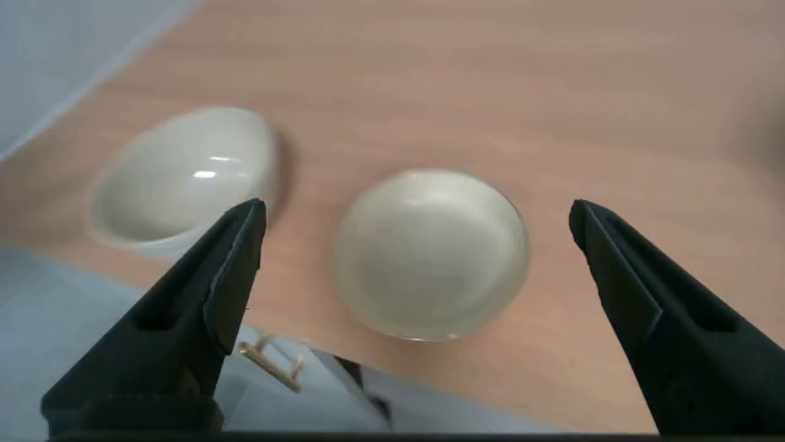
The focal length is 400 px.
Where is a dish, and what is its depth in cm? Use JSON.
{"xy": [429, 252], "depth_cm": 31.3}
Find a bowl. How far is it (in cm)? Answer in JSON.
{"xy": [184, 173], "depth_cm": 37.4}
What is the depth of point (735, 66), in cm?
36.9
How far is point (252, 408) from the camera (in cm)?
101.8
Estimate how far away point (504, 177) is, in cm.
34.3
